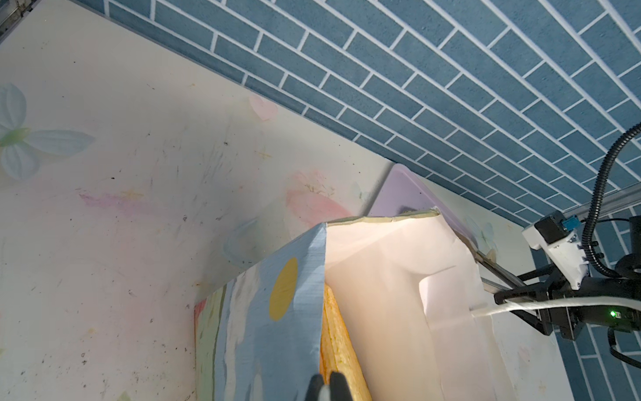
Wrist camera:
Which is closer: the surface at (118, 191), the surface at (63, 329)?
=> surface at (63, 329)
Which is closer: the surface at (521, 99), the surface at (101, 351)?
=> surface at (101, 351)
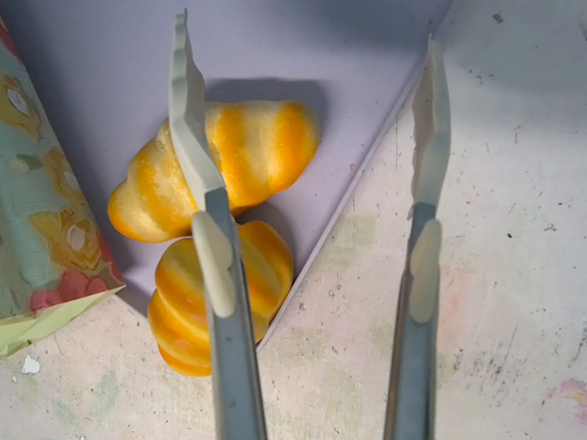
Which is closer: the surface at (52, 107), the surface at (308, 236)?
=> surface at (308, 236)
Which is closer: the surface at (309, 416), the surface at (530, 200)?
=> surface at (530, 200)
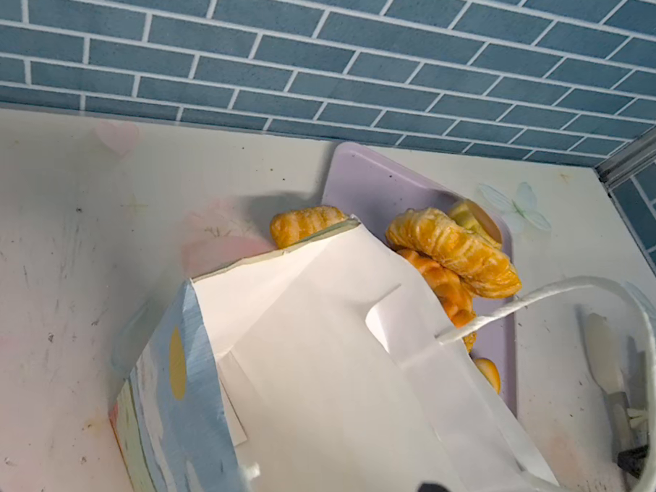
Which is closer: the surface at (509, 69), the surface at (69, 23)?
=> surface at (69, 23)
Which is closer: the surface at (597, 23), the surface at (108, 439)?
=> surface at (108, 439)
